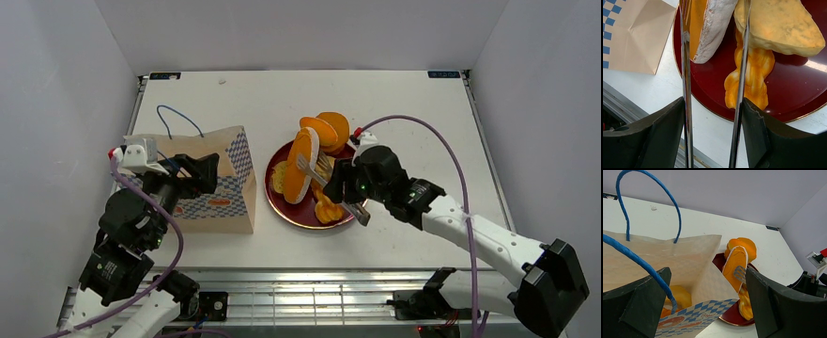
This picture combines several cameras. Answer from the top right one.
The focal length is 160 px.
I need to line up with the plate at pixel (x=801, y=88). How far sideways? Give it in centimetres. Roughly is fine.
Right: 13 cm
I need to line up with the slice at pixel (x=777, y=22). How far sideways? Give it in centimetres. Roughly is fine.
Right: 7 cm
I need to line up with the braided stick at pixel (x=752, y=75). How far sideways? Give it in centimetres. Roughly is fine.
Right: 5 cm
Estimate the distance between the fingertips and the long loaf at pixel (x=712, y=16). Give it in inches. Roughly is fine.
4 in
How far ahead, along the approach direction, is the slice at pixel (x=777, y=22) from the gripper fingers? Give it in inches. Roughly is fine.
3 in
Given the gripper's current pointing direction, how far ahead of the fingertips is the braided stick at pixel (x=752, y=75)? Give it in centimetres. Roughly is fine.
8 cm
